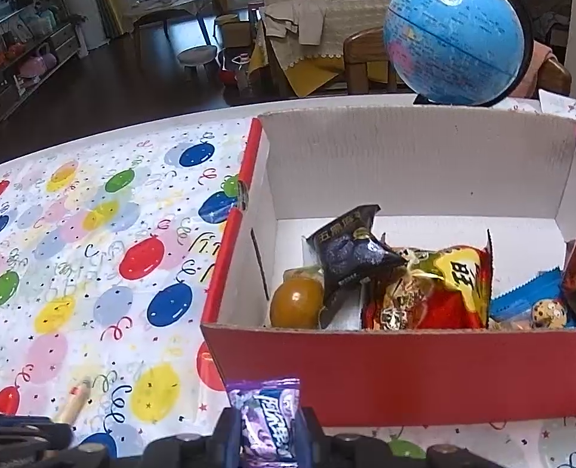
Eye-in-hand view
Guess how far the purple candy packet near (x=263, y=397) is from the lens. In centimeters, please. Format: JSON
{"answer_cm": 13.9}
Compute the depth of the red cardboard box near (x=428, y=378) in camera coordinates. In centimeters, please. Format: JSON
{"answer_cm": 20.6}
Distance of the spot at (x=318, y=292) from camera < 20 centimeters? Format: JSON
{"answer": false}
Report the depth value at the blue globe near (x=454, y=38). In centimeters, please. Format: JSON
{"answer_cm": 33.6}
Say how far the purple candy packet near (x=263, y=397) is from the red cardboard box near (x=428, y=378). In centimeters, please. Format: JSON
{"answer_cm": 10.5}
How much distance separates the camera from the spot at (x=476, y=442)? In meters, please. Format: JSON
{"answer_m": 0.237}
